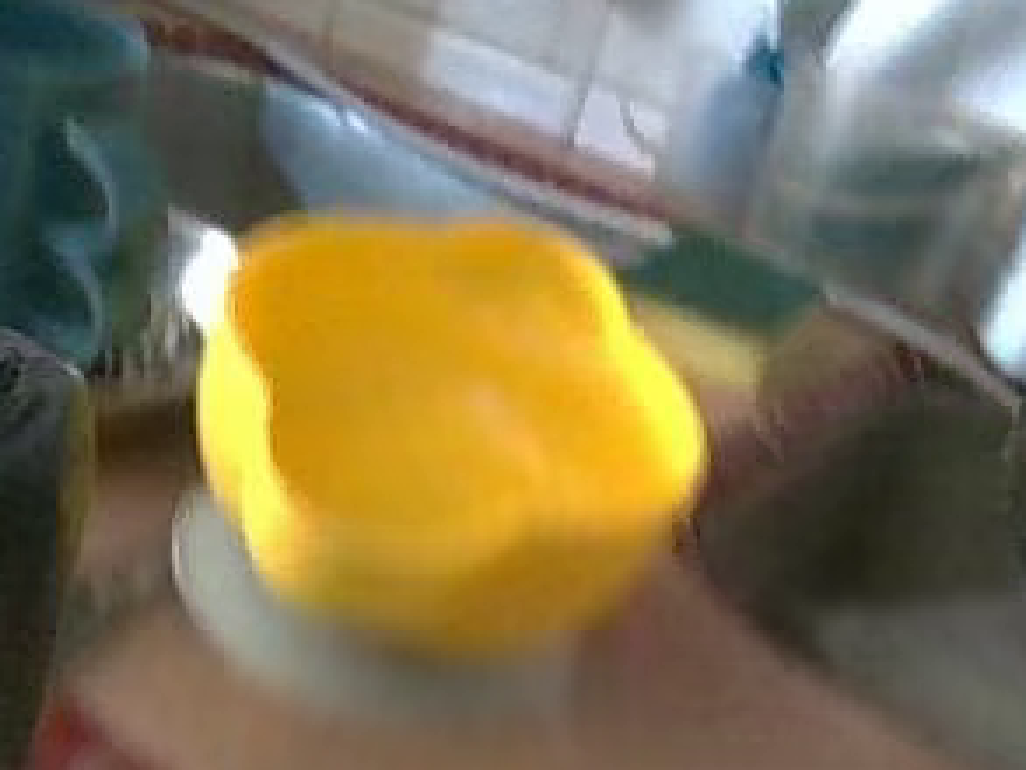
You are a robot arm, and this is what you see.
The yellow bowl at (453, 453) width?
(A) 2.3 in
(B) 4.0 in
B
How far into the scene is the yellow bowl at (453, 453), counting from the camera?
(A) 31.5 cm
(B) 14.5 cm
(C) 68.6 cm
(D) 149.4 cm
A
